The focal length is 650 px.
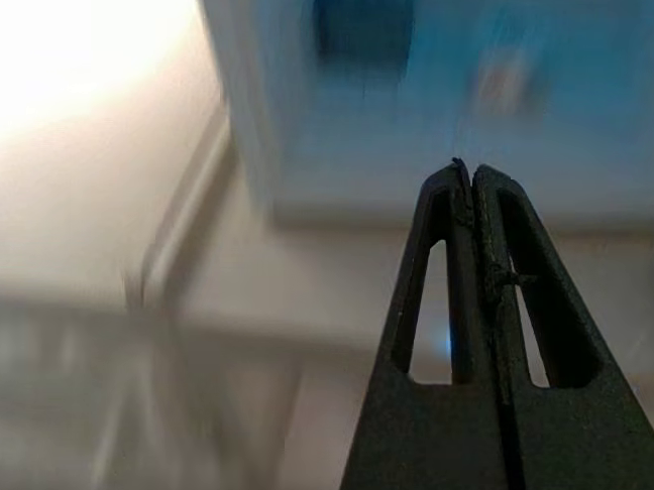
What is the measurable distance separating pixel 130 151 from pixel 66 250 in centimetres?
11.8

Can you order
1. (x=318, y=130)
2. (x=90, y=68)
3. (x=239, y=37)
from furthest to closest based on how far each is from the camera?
(x=90, y=68) → (x=318, y=130) → (x=239, y=37)

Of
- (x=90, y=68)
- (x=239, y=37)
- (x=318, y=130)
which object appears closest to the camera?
(x=239, y=37)

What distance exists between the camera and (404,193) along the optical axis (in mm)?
540

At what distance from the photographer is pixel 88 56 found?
742 millimetres

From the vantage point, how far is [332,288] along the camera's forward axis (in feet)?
1.76

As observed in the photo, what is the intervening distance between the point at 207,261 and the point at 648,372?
0.36 metres

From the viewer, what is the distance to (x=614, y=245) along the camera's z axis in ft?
1.75

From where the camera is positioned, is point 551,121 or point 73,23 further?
point 73,23

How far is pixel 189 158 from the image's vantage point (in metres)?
0.63

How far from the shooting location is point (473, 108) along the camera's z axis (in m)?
0.57

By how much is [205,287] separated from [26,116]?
292mm

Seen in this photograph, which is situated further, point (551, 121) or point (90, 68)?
point (90, 68)

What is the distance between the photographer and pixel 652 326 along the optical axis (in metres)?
0.49

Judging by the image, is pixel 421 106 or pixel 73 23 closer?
pixel 421 106

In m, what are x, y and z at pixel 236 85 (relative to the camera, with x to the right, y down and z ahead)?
(-0.062, -0.113, 0.468)

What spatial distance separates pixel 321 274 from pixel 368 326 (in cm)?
6.1

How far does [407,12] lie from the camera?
58.7cm

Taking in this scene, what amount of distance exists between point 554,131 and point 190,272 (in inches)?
12.99

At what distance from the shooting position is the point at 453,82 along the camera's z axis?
0.59 meters

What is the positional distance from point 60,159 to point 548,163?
44.8 centimetres

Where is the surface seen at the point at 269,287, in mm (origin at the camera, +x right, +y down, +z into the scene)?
(-44, 34, 544)

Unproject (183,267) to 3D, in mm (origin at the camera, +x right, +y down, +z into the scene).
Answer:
(-115, 18, 558)
